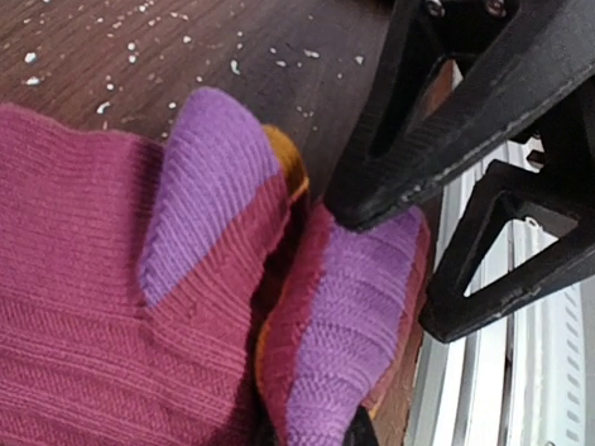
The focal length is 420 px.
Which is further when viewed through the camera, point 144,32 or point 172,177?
point 144,32

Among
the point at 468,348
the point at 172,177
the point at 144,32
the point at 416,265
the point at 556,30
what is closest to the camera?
the point at 556,30

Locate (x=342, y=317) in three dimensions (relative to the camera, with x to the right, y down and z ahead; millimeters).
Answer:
(10, 20, 89)

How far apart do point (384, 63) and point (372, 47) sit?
0.126 meters

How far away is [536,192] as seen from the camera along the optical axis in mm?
133

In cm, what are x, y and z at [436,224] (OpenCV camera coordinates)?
(6.1, 0.1, 18.1)

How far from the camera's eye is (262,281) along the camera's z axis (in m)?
0.104

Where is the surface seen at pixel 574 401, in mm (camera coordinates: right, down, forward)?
(150, 99, 184)

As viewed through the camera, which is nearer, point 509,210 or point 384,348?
point 384,348

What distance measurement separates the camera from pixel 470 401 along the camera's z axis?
0.149 m

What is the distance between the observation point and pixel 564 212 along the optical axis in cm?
12.0

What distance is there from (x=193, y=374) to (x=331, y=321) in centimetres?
3.2

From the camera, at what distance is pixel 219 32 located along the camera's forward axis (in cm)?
15.5

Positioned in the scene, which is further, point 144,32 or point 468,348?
point 468,348

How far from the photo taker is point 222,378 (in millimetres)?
90

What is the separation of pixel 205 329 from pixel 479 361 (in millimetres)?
122

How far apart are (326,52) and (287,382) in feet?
0.515

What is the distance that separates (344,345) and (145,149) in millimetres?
66

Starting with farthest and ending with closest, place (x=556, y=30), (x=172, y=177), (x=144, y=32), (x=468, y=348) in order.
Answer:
(x=468, y=348), (x=144, y=32), (x=172, y=177), (x=556, y=30)

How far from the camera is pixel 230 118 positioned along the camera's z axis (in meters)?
0.092

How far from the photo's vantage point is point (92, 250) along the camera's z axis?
0.086 metres

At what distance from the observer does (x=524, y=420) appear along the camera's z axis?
15.9 centimetres
